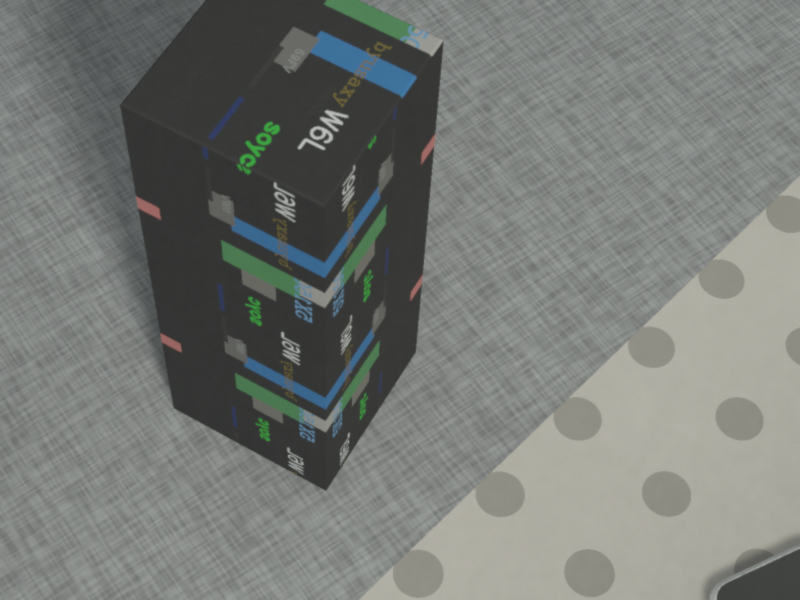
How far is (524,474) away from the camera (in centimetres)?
67.7

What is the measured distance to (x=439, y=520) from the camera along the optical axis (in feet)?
2.19

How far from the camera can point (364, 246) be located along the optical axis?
0.56 m

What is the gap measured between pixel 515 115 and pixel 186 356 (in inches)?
8.25

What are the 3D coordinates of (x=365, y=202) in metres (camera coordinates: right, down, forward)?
(-0.011, -0.030, 0.533)

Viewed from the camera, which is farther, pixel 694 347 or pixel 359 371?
pixel 694 347

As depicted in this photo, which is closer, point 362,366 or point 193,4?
point 362,366

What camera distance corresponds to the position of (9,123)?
753mm

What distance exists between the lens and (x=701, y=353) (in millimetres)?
707

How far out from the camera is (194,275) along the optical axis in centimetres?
57.8

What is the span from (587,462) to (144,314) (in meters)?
0.19

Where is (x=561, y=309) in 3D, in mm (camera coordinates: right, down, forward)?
(67, 4, 716)

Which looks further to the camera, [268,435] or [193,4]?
[193,4]

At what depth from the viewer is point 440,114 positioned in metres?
0.76

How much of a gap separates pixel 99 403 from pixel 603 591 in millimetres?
211

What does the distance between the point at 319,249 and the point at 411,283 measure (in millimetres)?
125

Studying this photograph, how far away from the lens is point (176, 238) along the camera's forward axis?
56.3 cm

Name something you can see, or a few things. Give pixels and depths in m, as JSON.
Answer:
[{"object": "box", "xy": [287, 217], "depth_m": 0.512}]
